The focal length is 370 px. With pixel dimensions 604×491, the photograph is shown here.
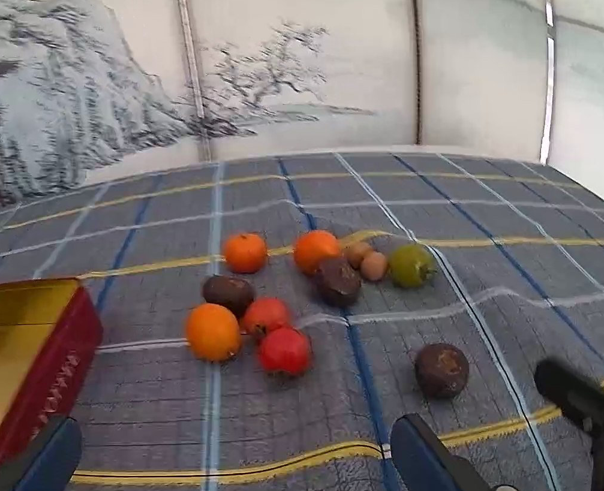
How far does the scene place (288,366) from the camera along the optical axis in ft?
0.706

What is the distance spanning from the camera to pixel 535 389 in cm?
20.8

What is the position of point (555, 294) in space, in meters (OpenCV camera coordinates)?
(0.253, 0.033, 0.302)

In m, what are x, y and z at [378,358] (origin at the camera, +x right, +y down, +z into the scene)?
(0.053, 0.074, 0.239)

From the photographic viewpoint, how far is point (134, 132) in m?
0.707

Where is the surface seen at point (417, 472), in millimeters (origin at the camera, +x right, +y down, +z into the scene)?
(33, 58, 82)

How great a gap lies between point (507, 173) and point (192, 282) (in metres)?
0.608

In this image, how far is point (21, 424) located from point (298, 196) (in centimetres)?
40.6

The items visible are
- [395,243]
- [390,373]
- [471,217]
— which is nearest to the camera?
[390,373]

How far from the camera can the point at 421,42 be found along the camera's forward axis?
2.442 feet

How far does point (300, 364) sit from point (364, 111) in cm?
71.7

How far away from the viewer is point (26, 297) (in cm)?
24.8

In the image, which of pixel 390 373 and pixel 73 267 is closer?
pixel 390 373

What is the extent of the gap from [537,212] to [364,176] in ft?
0.893

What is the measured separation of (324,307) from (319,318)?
15mm

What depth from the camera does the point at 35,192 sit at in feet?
2.207

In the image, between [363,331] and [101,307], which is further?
[101,307]

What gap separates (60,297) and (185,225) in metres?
0.193

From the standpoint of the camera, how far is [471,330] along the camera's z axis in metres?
0.262

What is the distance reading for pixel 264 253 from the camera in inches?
13.06

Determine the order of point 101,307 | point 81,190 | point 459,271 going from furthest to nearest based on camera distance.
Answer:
point 81,190 > point 459,271 > point 101,307

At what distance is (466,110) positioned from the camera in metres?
0.845

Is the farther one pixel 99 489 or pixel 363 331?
pixel 363 331
